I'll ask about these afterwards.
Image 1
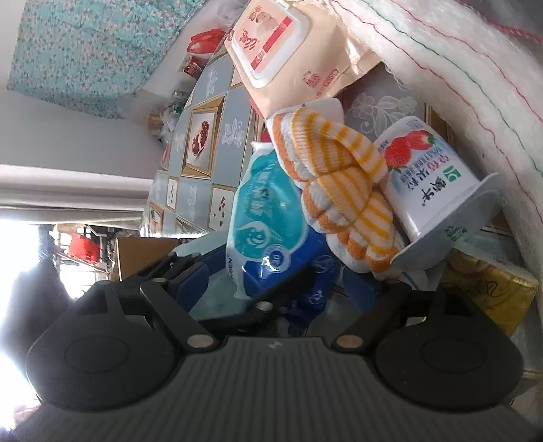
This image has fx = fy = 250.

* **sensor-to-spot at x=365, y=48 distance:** 14.1 cm
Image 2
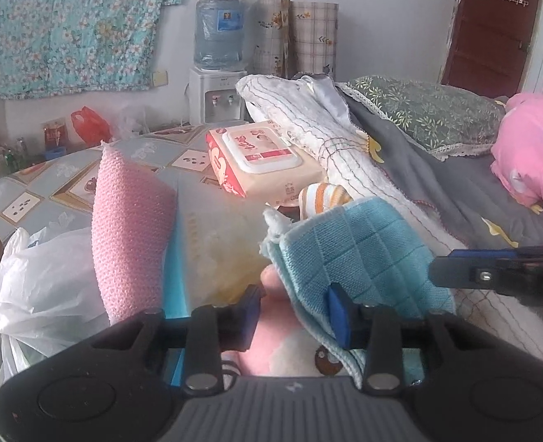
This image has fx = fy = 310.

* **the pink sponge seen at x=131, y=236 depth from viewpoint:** 15.0 cm
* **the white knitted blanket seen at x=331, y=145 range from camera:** 35.6 cm
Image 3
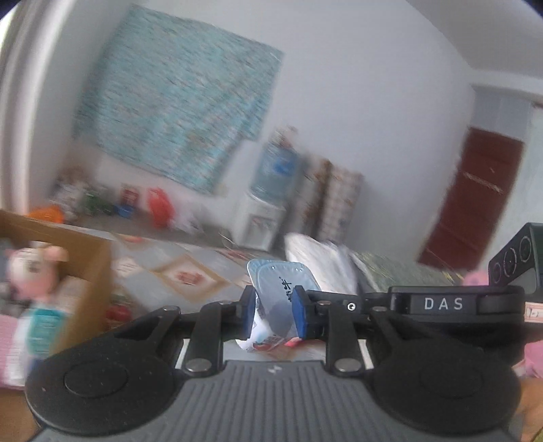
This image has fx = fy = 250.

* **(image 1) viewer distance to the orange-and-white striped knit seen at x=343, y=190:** 10.3 cm
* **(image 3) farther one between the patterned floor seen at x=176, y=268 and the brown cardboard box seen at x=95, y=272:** The patterned floor
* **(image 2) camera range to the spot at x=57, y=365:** 5.7 cm
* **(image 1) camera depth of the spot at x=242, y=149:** 29.5 cm
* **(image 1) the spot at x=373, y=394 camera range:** 4.2 cm
